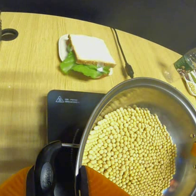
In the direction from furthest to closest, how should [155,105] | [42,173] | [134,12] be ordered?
[134,12] → [155,105] → [42,173]

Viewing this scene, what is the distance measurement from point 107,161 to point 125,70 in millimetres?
309

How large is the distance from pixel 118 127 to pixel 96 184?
0.116 meters

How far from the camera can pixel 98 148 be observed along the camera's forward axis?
0.571 ft

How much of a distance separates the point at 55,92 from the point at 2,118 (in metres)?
0.104

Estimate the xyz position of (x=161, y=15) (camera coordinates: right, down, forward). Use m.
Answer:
(0.322, -0.416, 0.561)

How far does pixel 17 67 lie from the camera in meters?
0.274

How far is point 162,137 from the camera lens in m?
0.250

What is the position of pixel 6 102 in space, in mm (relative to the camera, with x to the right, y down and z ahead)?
(-157, 9, 228)

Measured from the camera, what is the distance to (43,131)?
0.236 m

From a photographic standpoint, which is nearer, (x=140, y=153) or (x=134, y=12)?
(x=140, y=153)

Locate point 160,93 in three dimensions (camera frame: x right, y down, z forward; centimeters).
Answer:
(10.7, -1.0, 24.0)

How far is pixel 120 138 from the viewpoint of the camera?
198 millimetres

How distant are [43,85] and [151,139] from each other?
0.750 ft

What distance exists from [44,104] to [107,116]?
0.126m

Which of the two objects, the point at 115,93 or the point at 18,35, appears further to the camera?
the point at 18,35

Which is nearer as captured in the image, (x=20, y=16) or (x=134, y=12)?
(x=20, y=16)

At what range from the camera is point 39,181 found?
9.9 cm

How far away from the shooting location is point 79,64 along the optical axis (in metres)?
0.310

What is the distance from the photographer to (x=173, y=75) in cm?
47.9

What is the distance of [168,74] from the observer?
0.491m

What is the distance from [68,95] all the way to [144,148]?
0.157 meters

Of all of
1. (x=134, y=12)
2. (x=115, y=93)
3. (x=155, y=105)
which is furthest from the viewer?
(x=134, y=12)
